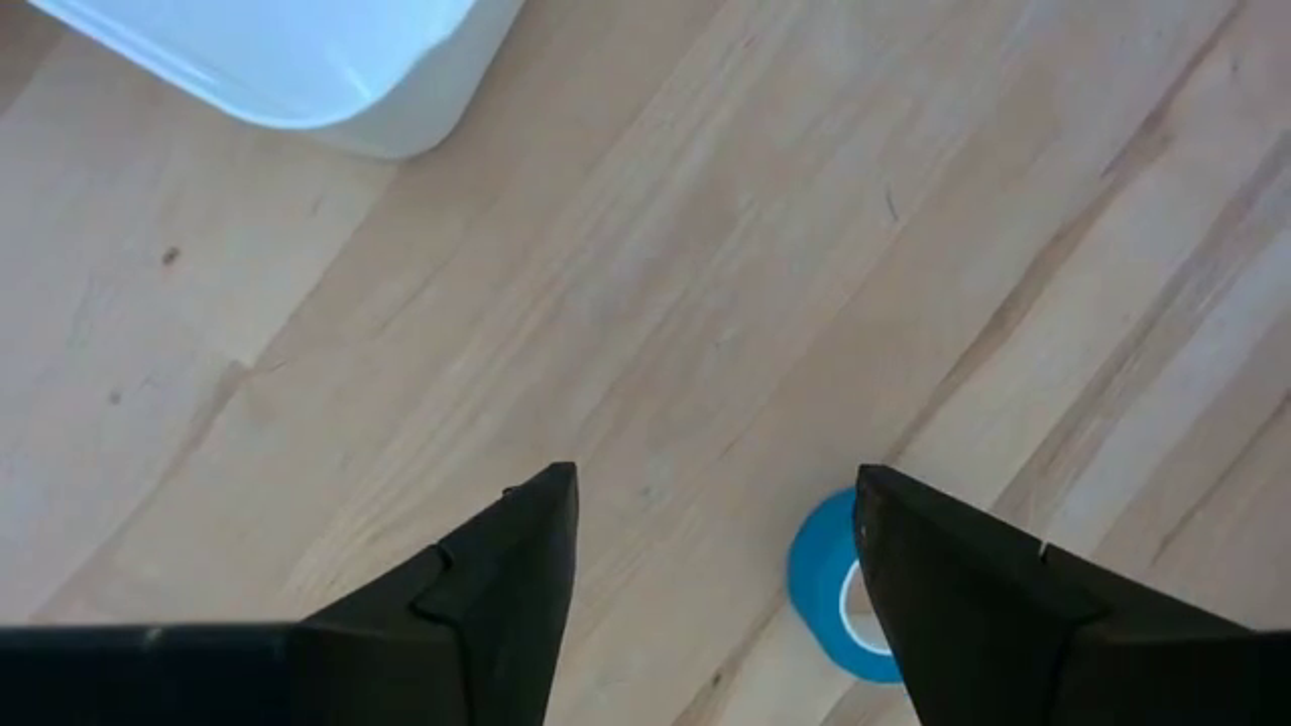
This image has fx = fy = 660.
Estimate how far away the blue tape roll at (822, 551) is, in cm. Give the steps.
True size ≈ 5.4 cm
Edge pixels: (813, 510), (855, 674)
Size in the image = √((855 - 813)² + (674 - 510)²) = 169 px
Distance = focal length · true size / size in the image = 660 · 5.4 / 169 = 21.1 cm
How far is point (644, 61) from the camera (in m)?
0.206
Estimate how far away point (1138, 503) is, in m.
0.248
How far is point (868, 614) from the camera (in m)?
0.229
